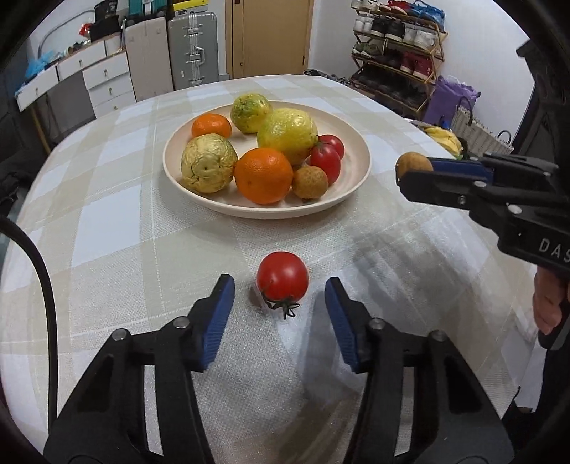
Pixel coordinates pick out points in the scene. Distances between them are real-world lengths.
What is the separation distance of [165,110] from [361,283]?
1.465ft

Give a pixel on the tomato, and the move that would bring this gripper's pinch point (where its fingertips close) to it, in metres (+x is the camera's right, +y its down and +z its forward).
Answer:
(282, 276), offset (0.002, -0.006, -0.011)

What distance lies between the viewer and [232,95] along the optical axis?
15.79 inches

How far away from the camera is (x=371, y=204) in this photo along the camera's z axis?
0.671 feet

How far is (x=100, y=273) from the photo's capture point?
14.3 cm

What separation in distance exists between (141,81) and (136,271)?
1928 mm

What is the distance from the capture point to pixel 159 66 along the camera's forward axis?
1.234m

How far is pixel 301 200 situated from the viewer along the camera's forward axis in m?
0.200

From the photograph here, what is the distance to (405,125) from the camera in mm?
373

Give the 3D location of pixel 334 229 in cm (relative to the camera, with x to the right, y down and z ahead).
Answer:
(4.8, 0.5, 18.6)

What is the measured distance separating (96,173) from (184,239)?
217mm

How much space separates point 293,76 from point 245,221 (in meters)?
0.565

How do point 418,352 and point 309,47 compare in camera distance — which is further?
point 309,47

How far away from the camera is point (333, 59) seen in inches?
82.89

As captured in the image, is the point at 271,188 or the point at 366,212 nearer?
the point at 271,188

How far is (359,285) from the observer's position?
153 millimetres

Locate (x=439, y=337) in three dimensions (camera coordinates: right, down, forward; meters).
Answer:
(0.064, 0.045, 0.061)

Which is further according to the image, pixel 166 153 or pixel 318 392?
pixel 166 153
